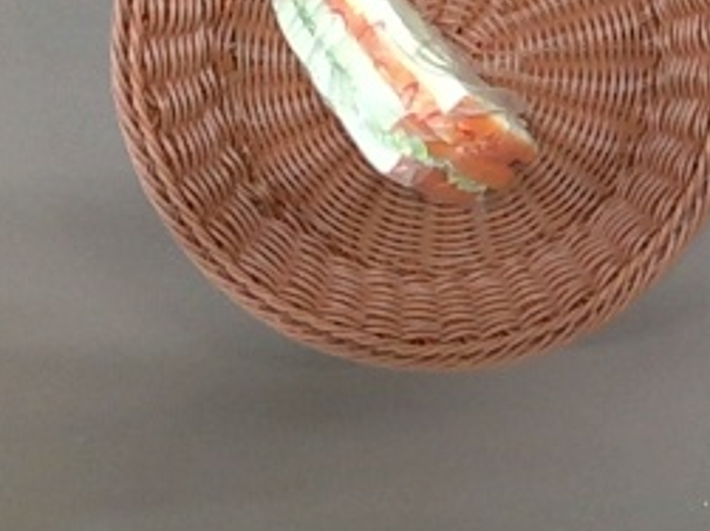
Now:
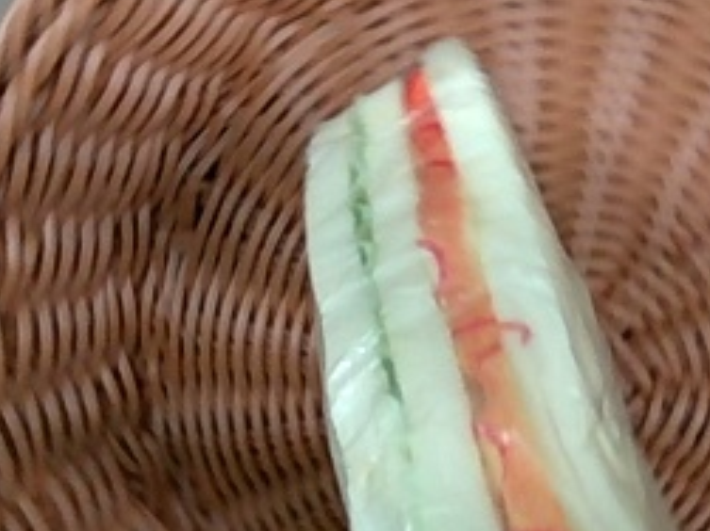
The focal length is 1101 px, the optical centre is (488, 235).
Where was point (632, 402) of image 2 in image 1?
[473, 59]
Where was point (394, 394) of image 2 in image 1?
[339, 71]
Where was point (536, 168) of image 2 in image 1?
out of view
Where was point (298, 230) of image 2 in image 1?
[282, 46]
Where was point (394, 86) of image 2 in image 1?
out of view
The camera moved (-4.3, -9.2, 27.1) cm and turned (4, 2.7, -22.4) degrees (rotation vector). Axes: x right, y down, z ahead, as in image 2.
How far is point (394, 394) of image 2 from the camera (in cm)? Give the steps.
Match in image 1: (339, 71)
Lens distortion: small
With the camera's turn undone = (339, 71) rotated by (-4, -2.7, 22.4) degrees = (348, 92)
Parallax in y = 92 − 394 = -302 px
Pixels from centre = 92 − 235 = -143 px
Depth = (focal length × move down − pixels from centre × move ahead) / parallax = (1101 × (-9.2) − (-143) × 27.1) / (-302) = (-10129.2 − (-3875.3)) / (-302) = -6253.9 / (-302) = 20.7 cm
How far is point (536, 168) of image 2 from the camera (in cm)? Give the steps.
Match in image 1: out of view, so can't triangulate
Depth ≈ 27.2 cm
